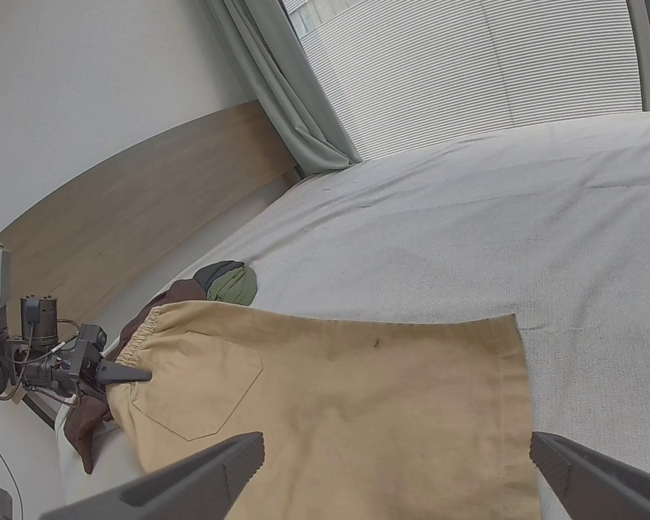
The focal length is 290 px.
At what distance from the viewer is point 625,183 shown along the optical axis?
28.8 centimetres

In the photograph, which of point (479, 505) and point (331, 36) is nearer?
point (479, 505)

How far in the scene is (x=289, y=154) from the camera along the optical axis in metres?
1.492

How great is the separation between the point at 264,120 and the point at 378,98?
0.561 metres

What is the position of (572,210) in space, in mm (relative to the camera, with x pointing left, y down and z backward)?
(-332, -79, -302)

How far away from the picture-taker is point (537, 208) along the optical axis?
34.7 centimetres

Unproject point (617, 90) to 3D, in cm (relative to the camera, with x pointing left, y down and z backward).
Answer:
(-100.3, -67.6, -62.8)

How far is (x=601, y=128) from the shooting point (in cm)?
52.1

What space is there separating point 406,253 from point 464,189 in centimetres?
22.8

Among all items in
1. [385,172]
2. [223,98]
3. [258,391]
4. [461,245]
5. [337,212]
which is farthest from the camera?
[223,98]

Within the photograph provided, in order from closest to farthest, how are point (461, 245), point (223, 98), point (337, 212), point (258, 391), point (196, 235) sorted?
point (258, 391)
point (461, 245)
point (337, 212)
point (196, 235)
point (223, 98)

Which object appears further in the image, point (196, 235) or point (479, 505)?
point (196, 235)

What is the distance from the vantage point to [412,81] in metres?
1.069

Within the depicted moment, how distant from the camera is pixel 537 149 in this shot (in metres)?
0.564

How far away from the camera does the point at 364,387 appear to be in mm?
237

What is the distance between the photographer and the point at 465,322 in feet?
0.744

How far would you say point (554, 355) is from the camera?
0.167 metres

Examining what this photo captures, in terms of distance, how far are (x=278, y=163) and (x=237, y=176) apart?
250 millimetres

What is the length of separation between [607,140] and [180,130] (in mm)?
1403

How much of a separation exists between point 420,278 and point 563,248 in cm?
17.8

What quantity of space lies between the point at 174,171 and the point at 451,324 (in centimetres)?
116.0

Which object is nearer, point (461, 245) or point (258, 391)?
point (258, 391)

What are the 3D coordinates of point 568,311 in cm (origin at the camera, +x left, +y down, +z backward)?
(-20.8, 4.1, -18.9)
